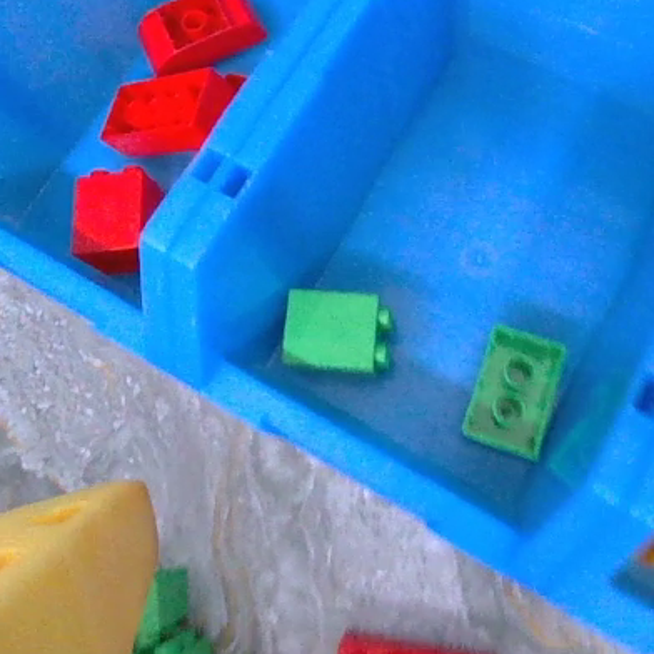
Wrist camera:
The sideways correction needed to align the end effector with the green brick near (169, 594) is 9.4 centimetres left.
In the end effector frame, the vertical misalignment between the approach axis and the green brick near (169, 594) is 15.9 centimetres down.
The forward offset of the green lego near (513, 402) from the gripper's fingertips along the approach axis is 15.6 centimetres.
Moving straight along its axis, the tool tip reaches the level of the green brick near (169, 594) after 10.8 centimetres.
The blue tray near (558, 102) sits 27.7 centimetres from the gripper's fingertips.
Aligning the TCP with the green lego near (513, 402) requires a shift to the right.
